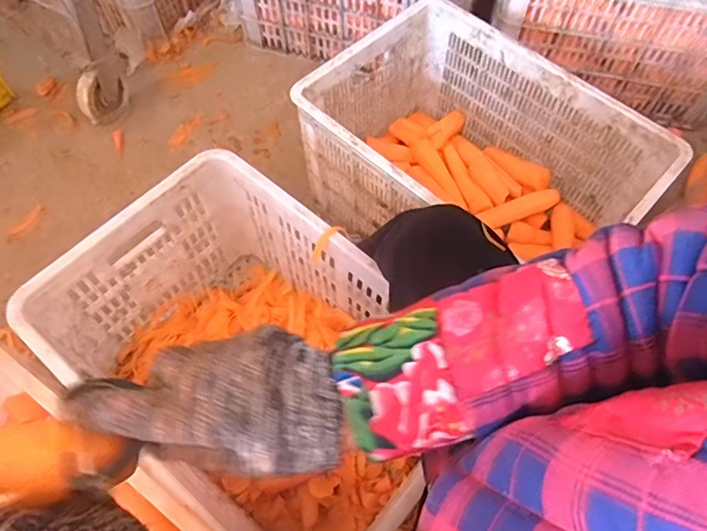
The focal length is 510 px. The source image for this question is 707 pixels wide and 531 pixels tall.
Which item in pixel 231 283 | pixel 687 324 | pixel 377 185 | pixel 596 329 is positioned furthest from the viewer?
pixel 231 283

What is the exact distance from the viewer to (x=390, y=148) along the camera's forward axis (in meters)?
1.016

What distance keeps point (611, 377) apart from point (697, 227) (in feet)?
0.300

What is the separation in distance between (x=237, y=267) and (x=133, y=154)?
1.189 feet

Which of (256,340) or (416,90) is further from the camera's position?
(416,90)

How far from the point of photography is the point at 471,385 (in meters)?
0.274

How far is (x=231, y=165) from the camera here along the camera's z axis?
2.467 feet

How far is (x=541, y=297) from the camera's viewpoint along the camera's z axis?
0.911 ft

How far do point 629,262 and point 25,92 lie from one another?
141.1 centimetres

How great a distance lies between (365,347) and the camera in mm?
288

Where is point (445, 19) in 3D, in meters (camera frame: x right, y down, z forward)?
(0.166, -0.439, 0.940)

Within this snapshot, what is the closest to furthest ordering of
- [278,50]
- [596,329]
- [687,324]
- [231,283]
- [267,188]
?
[687,324] < [596,329] < [267,188] < [231,283] < [278,50]

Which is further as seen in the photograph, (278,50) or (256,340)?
(278,50)

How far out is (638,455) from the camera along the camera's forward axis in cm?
17.0

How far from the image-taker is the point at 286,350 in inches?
11.60

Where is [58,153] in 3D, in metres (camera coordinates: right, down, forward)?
(-0.601, -0.227, 1.094)

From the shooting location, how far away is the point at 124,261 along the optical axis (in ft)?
2.469

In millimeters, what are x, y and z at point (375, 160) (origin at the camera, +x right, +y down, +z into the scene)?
(34, -152, 755)

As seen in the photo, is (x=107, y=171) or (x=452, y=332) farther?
(x=107, y=171)

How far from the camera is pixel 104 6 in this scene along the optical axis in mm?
1206

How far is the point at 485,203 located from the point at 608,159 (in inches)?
8.65

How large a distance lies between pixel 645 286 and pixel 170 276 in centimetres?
74.0

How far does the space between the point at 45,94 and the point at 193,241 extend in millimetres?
643
